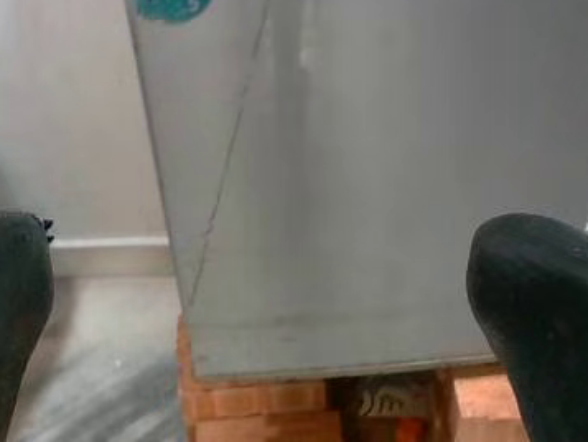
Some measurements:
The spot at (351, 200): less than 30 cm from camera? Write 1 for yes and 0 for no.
0

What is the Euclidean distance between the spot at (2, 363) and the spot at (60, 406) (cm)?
Roughly 110.7 cm in a straight line.

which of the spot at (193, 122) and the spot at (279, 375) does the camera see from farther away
Looks like the spot at (279, 375).

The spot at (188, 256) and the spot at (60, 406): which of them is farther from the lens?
I'd go with the spot at (60, 406).

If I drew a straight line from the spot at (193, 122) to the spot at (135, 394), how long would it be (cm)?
Around 59.7 cm.

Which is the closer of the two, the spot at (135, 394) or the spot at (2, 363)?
That would be the spot at (2, 363).

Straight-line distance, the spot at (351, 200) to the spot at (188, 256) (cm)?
20.0 cm or so.

